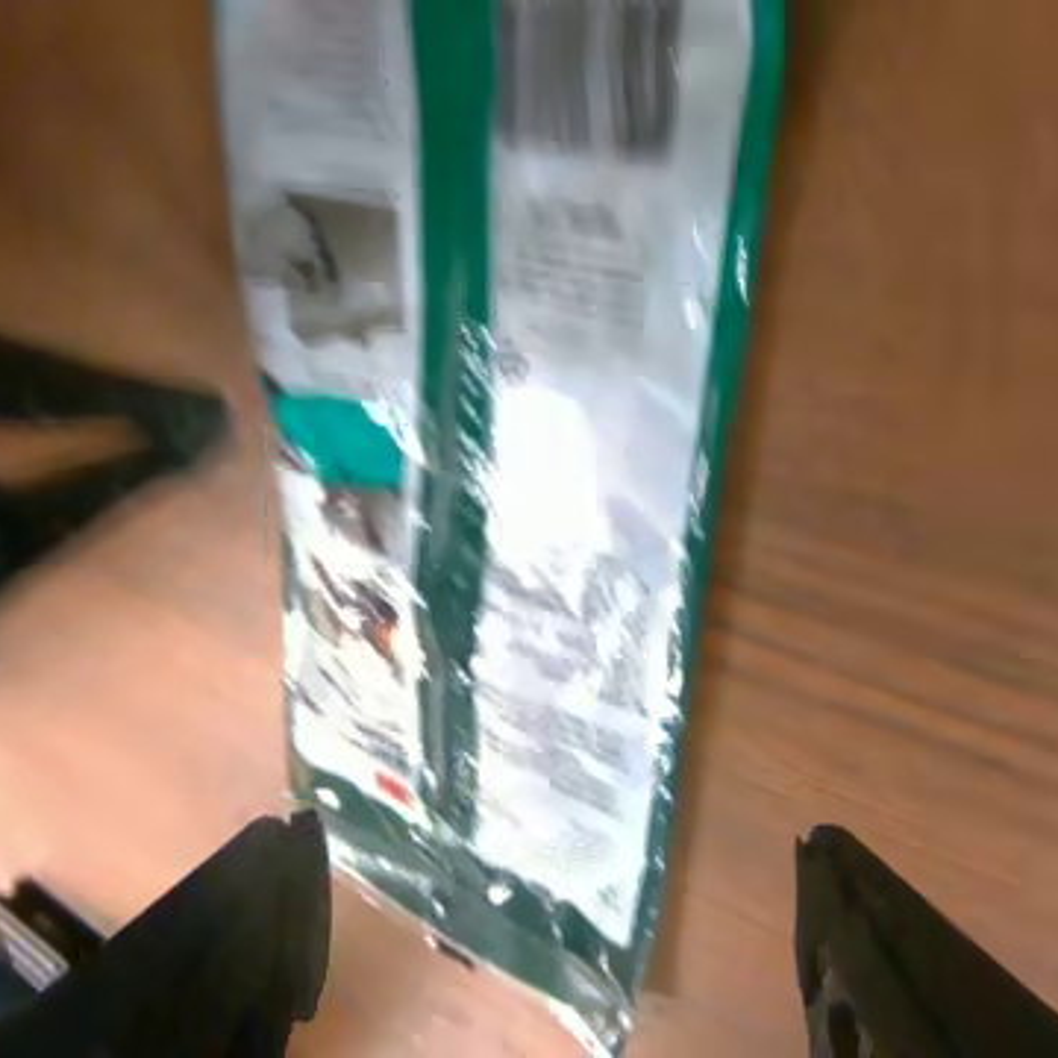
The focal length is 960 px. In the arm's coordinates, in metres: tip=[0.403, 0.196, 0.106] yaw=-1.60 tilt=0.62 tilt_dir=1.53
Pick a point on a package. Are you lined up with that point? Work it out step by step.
Package: pixel (501, 151)
Going straight down, the gripper lands at: (895, 512)
Offset right in the image ≈ -0.084 m
Offset up in the image ≈ 0.062 m
Image right, in the arm's axes = (cos(yaw), sin(yaw)) = (cos(-1.60), sin(-1.60)) = (-0.029, -1.000)
Image up, in the arm's axes = (-sin(yaw), cos(yaw)) = (1.000, -0.029)
Move = offset right * image right + offset up * image up = -0.084 * (-0.029, -1.000) + 0.062 * (1.000, -0.029) = (0.064, 0.082) m
Goal = tip + move = (0.403, 0.196) + (0.064, 0.082) = (0.467, 0.278) m
Length of the move = sqrt(0.064^2 + 0.082^2) = 0.104 m
Lined up (within 0.02 m)? 0.104 >= 0.02, so no
